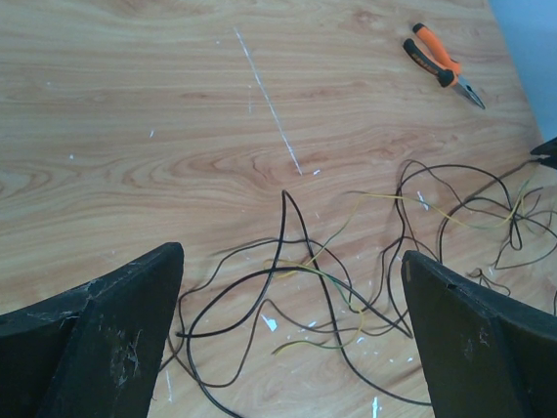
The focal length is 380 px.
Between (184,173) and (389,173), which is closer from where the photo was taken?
(184,173)

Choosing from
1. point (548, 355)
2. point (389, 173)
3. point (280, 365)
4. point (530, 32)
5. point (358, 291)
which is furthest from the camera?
point (530, 32)

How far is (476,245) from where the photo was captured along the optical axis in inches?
19.44

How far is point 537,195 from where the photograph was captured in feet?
1.99

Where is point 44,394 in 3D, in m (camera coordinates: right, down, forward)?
(-0.043, 0.034, 0.071)

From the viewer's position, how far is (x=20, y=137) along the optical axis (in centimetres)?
27.8

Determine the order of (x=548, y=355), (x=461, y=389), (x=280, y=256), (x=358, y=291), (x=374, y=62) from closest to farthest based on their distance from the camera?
1. (x=548, y=355)
2. (x=461, y=389)
3. (x=280, y=256)
4. (x=358, y=291)
5. (x=374, y=62)

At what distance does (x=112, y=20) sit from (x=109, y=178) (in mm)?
146

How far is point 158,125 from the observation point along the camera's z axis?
1.082ft

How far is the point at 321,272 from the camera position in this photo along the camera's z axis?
1.201ft

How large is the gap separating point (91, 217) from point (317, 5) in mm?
365

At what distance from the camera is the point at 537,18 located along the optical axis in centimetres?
70.9

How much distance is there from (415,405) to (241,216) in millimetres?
262

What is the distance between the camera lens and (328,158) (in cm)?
41.1

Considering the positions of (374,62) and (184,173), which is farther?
(374,62)

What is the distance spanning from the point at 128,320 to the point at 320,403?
11.03 inches

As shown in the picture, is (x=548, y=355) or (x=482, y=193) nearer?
(x=548, y=355)

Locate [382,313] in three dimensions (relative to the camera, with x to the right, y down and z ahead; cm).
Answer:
(10.8, 10.8, 39.2)

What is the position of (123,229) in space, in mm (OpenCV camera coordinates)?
(-118, 16, 295)

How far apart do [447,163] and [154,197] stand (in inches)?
15.24

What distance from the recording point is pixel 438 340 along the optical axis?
0.360 ft

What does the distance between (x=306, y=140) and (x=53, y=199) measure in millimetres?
238

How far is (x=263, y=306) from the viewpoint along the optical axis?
33.2 centimetres
